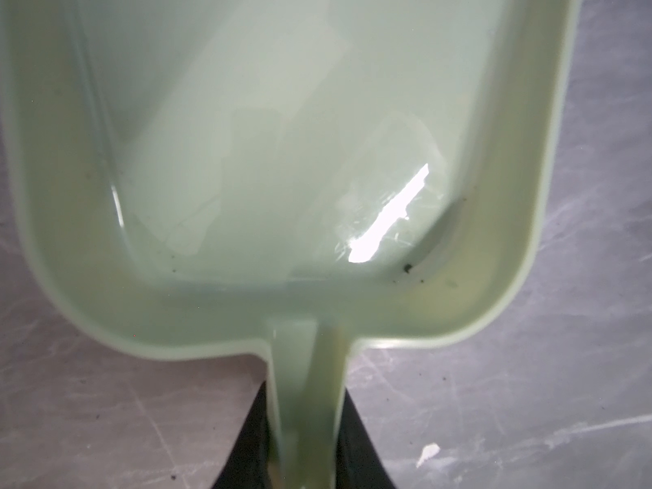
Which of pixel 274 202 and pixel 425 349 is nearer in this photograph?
pixel 274 202

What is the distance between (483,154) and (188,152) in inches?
3.51

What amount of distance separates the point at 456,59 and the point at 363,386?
0.109m

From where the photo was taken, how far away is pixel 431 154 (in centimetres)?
8.7

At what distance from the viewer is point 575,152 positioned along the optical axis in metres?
0.096

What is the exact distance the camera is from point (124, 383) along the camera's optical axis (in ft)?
0.313

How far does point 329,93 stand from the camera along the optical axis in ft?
0.255

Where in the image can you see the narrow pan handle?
[306, 381]

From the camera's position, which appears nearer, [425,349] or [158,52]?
[158,52]

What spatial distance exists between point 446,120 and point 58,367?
151 millimetres

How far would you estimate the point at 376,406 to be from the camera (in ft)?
0.376

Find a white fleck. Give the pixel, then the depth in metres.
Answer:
[427,452], 0.126 metres

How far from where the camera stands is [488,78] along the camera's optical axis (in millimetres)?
84

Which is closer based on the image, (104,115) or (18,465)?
(104,115)

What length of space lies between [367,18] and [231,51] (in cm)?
3.8

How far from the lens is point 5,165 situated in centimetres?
7.1

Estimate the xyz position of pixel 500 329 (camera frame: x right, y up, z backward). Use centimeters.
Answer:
(6.7, -3.1, -11.3)

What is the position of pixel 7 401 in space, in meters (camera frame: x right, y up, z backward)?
(-0.116, -0.054, -0.091)

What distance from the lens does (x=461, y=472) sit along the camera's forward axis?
0.132 meters
